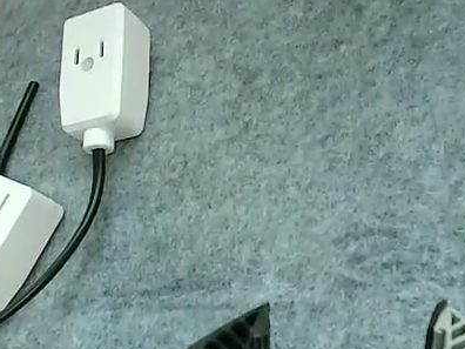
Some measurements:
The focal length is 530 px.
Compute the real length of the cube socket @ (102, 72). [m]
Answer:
0.06
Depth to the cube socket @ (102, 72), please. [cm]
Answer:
20
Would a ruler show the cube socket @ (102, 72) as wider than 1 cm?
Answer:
Yes
